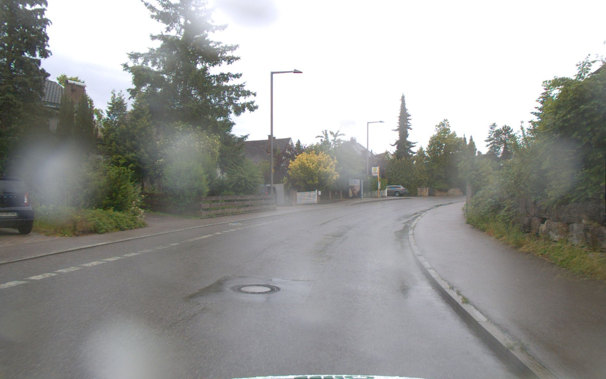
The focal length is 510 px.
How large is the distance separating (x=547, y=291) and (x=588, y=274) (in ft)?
4.54

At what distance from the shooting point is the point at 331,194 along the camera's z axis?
4849 centimetres

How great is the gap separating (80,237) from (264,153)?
58.5 m

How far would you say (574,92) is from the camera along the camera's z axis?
898 centimetres

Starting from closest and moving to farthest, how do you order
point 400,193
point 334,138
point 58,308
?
point 58,308, point 334,138, point 400,193

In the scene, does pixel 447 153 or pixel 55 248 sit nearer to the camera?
pixel 55 248

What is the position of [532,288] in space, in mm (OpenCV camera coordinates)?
(3154, 1366, 7162)

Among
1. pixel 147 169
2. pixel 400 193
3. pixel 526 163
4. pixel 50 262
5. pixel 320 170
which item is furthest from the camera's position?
pixel 400 193

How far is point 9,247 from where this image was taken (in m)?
11.0

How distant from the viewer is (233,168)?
1211 inches

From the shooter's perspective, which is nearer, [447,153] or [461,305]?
[461,305]

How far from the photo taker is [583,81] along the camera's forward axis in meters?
9.46

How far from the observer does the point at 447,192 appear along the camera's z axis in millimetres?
79222

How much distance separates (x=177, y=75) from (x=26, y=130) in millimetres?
12550

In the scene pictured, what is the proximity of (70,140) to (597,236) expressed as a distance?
22.1 m

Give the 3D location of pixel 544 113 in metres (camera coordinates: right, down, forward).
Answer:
(4.79, -1.41, 10.33)

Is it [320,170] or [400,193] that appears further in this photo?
[400,193]

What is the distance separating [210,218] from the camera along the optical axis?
21670mm

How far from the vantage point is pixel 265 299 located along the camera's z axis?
6843mm

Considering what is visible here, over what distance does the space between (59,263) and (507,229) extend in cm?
1057

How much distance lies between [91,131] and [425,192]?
5383 cm

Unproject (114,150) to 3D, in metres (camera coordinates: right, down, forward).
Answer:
(-9.56, -1.71, 25.18)

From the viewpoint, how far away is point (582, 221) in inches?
380
